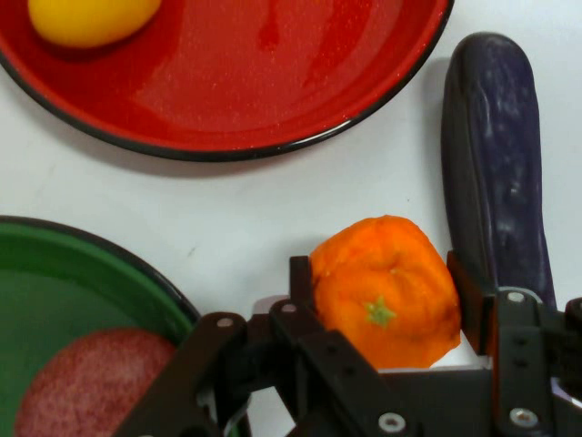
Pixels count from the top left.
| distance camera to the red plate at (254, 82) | 10.9 inches |
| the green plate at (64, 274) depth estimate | 9.0 inches |
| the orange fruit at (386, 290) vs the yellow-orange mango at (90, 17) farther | The yellow-orange mango |
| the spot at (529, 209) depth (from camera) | 9.4 inches |
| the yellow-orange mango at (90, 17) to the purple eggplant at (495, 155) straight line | 7.5 inches |
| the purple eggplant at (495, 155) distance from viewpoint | 9.6 inches |
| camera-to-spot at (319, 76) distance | 11.0 inches |
